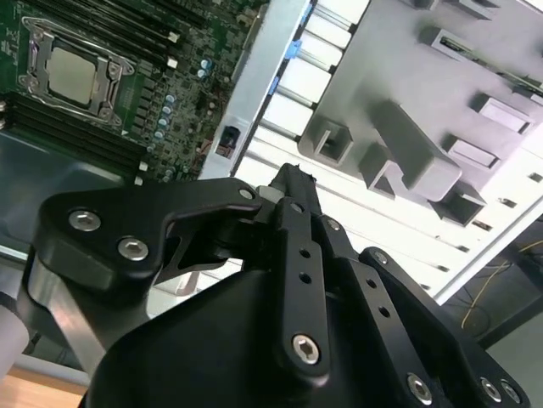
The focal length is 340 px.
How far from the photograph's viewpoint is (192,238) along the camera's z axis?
0.103 m

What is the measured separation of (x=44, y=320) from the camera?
8.2 cm

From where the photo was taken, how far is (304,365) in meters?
0.062

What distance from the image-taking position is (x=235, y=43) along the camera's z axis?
30.3cm

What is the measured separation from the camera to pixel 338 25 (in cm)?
30.8

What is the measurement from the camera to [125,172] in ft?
1.234

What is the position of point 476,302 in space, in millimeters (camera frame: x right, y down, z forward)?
(1011, 493, 1631)

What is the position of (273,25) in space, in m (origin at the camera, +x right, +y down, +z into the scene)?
(0.002, -0.084, 0.160)

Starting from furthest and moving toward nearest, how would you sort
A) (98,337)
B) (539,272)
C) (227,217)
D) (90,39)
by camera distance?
(539,272) → (90,39) → (227,217) → (98,337)

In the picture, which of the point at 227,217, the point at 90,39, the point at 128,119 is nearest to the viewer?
the point at 227,217

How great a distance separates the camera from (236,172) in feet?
1.235

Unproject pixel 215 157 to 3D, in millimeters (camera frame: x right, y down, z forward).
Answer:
(-32, -26, 199)

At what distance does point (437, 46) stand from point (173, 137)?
26.3cm

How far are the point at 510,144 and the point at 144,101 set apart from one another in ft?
1.251

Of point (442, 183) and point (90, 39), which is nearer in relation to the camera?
point (442, 183)

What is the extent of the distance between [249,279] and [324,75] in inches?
11.38

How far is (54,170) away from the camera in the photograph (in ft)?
1.132

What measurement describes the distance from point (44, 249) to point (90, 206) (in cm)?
1.4

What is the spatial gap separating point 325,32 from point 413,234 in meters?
0.268

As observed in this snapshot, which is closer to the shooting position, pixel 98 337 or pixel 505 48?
pixel 98 337

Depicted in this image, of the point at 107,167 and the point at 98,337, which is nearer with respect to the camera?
the point at 98,337

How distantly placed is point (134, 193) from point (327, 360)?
0.210 feet

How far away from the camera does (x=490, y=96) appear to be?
0.322 metres
